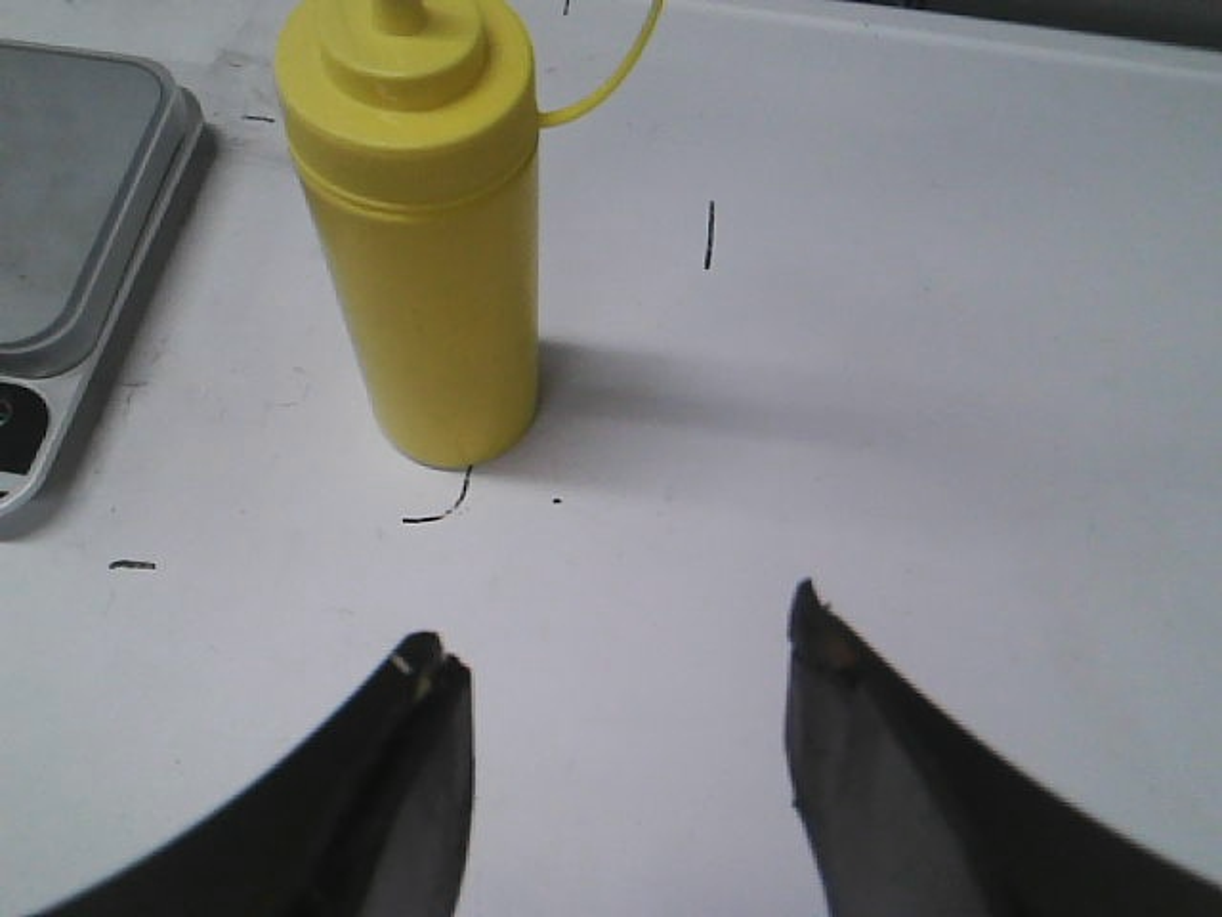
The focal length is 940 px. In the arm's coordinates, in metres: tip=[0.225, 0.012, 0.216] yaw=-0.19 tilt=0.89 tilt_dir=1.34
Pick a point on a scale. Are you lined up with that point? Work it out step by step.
Scale: at (100, 128)
Where the gripper would land, going straight down: (597, 872)
Gap right in the picture ≈ -0.191 m
Gap up in the picture ≈ 0.260 m
Picture right, in the arm's axes = (cos(yaw), sin(yaw)) = (cos(-0.19), sin(-0.19)) = (0.982, -0.189)
Picture up, in the arm's axes = (-sin(yaw), cos(yaw)) = (0.189, 0.982)
Move = gap right · picture right + gap up · picture up = -0.191 · (0.982, -0.189) + 0.260 · (0.189, 0.982) = (-0.138, 0.291) m
New position = tip + move = (0.225, 0.012) + (-0.138, 0.291) = (0.087, 0.303) m
Length of the move = √((-0.138)² + 0.291²) = 0.322 m
Lined up (within 0.02 m)? 0.322 ≥ 0.02, so no
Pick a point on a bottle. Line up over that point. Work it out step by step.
Bottle: at (413, 119)
Where the gripper would land, going straight down: (597, 872)
Gap right in the picture ≈ -0.043 m
Gap up in the picture ≈ 0.138 m
Picture right, in the arm's axes = (cos(yaw), sin(yaw)) = (cos(-0.19), sin(-0.19)) = (0.982, -0.189)
Picture up, in the arm's axes = (-sin(yaw), cos(yaw)) = (0.189, 0.982)
Move = gap right · picture right + gap up · picture up = -0.043 · (0.982, -0.189) + 0.138 · (0.189, 0.982) = (-0.016, 0.144) m
New position = tip + move = (0.225, 0.012) + (-0.016, 0.144) = (0.209, 0.156) m
Length of the move = √((-0.016)² + 0.144²) = 0.145 m
Already lined up (within 0.02 m)? 0.145 ≥ 0.02, so no
